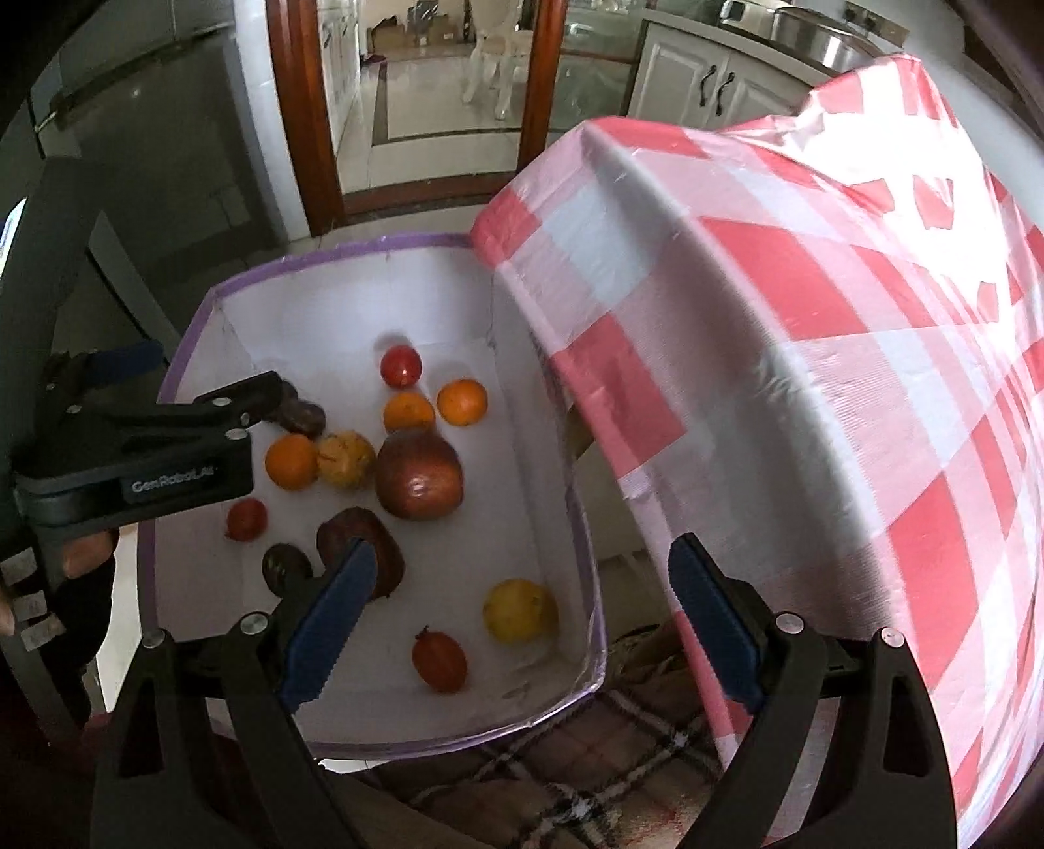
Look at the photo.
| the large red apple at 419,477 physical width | 6 centimetres |
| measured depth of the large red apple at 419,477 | 24 centimetres |
